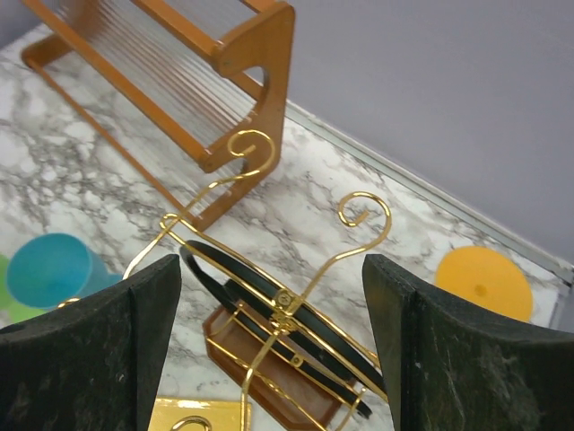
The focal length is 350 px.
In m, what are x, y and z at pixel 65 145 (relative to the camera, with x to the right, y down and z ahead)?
(-0.393, -0.127, 0.614)

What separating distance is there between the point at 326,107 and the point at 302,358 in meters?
0.44

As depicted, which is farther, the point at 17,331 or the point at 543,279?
the point at 543,279

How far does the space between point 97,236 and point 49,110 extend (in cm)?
27.9

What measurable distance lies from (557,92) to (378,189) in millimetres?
284

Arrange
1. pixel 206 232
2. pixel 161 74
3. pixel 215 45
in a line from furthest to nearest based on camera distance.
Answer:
pixel 161 74 → pixel 206 232 → pixel 215 45

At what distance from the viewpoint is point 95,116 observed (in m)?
0.64

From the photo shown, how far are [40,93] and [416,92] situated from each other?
2.202 ft

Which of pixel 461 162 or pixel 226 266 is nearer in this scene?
pixel 226 266

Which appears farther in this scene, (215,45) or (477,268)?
(215,45)

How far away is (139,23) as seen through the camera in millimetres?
732

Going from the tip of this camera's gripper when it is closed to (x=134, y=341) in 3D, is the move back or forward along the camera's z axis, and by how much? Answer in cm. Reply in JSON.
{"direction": "back", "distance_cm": 4.8}

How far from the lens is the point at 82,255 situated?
40.6 centimetres

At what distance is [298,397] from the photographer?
0.47 metres

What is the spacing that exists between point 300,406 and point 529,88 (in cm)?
49.7

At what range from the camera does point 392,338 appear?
11.2 centimetres

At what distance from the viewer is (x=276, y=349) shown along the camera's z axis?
1.561 ft

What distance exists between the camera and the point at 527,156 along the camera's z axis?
1.637 ft

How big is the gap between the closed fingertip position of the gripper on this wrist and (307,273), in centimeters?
41.3

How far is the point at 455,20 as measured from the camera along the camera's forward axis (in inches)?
16.48

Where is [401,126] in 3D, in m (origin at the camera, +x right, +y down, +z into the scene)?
(0.188, -0.152, 0.589)

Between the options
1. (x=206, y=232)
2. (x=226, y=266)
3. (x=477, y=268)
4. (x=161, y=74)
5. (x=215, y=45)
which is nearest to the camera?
(x=226, y=266)

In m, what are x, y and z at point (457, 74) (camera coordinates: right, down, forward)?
(0.226, -0.190, 0.467)

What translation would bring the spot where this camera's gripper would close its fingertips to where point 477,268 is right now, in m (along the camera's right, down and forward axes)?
(0.163, 0.024, 0.140)

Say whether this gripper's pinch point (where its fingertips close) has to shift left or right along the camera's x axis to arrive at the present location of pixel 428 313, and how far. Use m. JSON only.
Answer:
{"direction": "right", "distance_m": 0.041}

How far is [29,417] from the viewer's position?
0.207 feet

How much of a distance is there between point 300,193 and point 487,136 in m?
0.30
